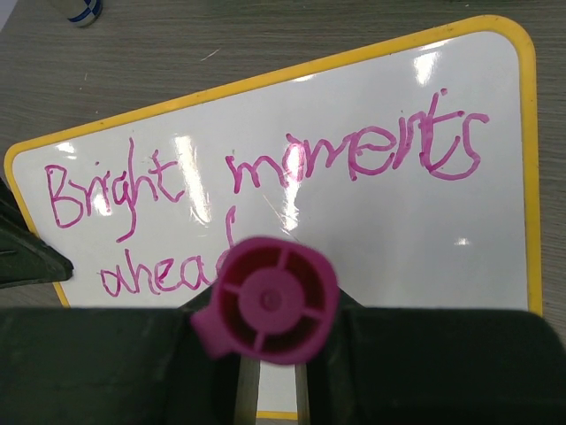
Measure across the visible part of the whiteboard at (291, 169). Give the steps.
Real span ≈ 29.8 cm
Edge pixels: (9, 177), (537, 163)
Apparent span = √((537 - 9)² + (177 - 163)²) = 528 px
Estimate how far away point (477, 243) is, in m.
0.16
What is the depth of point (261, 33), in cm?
36.4
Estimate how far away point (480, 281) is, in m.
0.17
